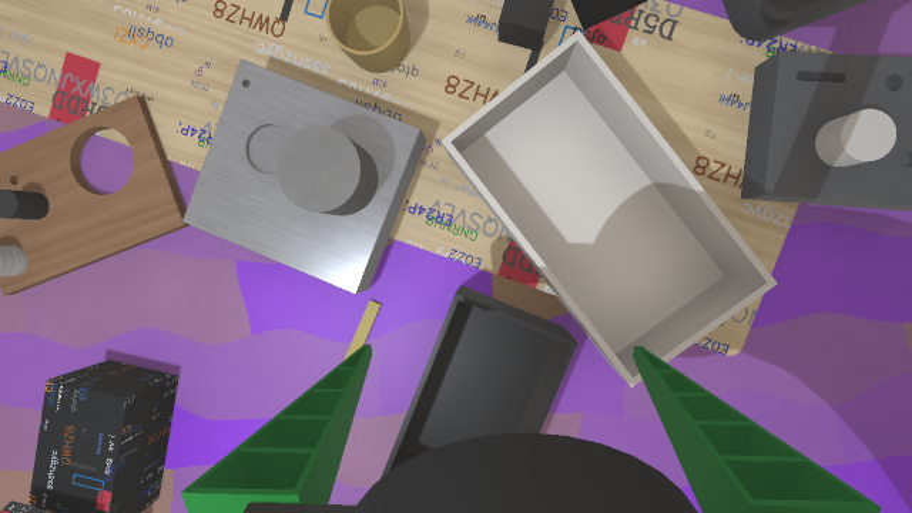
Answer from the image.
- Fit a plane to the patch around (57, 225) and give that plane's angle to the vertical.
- 90°
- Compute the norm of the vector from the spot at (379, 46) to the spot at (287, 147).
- 11.2 cm
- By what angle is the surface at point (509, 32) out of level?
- 90°
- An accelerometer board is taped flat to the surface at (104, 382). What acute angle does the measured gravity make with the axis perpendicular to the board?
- 90°
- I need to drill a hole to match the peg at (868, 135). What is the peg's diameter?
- 2.9 cm
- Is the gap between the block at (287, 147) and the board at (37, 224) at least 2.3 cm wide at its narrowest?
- no
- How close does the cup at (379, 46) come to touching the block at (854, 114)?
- 23.2 cm
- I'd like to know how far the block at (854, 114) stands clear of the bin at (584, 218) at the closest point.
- 3.6 cm
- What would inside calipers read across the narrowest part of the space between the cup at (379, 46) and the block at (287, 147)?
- 2.8 cm
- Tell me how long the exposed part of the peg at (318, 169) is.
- 3.9 cm
